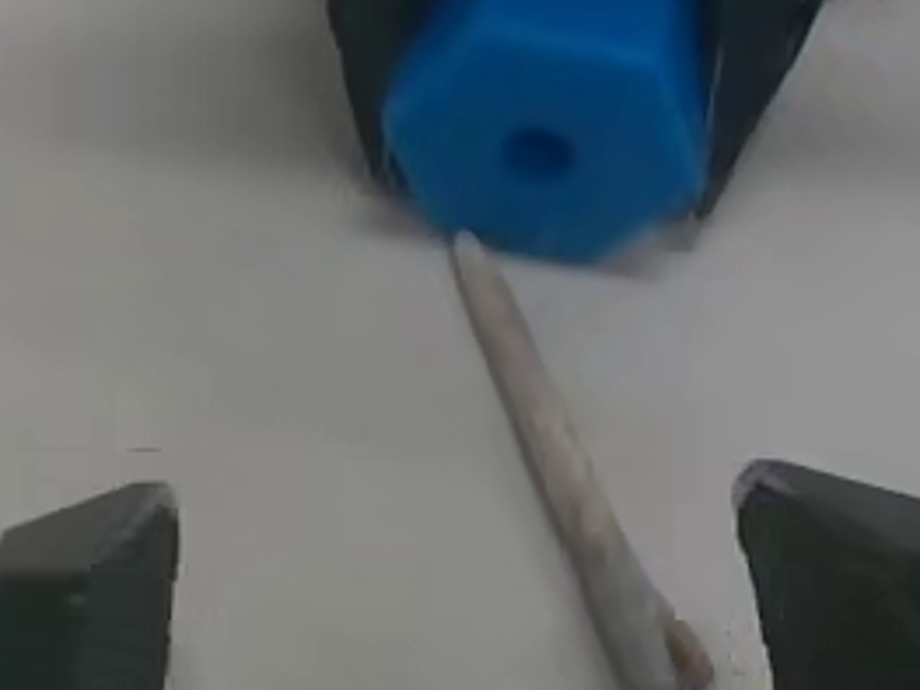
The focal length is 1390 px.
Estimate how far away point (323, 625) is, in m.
0.120
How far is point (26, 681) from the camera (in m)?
0.068
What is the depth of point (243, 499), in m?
0.128
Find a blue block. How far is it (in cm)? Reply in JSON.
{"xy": [543, 99], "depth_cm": 12.8}
